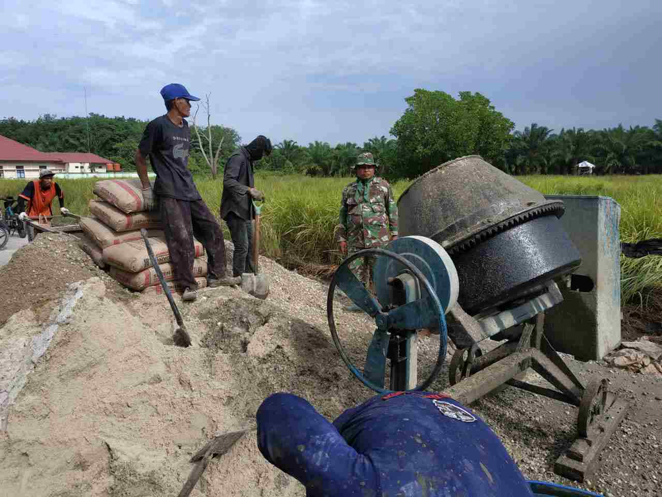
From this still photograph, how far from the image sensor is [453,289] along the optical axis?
7.72 feet

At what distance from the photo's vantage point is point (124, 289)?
459 centimetres

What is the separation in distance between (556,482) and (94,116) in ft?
232

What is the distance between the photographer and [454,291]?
2361 mm

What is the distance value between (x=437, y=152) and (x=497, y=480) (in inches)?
1199

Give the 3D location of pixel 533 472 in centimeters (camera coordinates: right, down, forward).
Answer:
(120, 132, 282)

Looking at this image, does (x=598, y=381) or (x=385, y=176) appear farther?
(x=385, y=176)

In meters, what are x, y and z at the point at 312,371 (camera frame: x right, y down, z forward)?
(-0.14, 0.91, 3.53)

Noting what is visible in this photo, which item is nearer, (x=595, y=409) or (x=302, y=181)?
(x=595, y=409)

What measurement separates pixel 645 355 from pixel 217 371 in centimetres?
376

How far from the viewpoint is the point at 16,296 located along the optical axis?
409cm

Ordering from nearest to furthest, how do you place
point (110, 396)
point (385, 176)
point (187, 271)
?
point (110, 396), point (187, 271), point (385, 176)

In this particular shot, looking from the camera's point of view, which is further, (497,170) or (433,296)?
(497,170)

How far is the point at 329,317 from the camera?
2.79 metres

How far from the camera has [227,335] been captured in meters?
3.83

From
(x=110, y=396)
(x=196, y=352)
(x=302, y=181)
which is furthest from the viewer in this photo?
(x=302, y=181)

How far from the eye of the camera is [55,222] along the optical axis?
7793 mm

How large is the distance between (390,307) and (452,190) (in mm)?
797

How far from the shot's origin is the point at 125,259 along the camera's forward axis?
442 centimetres

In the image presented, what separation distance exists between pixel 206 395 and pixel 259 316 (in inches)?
41.8

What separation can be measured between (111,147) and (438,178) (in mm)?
60772

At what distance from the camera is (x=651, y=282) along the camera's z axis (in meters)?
5.32

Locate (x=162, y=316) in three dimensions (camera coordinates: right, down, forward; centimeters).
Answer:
(-143, 57, 406)
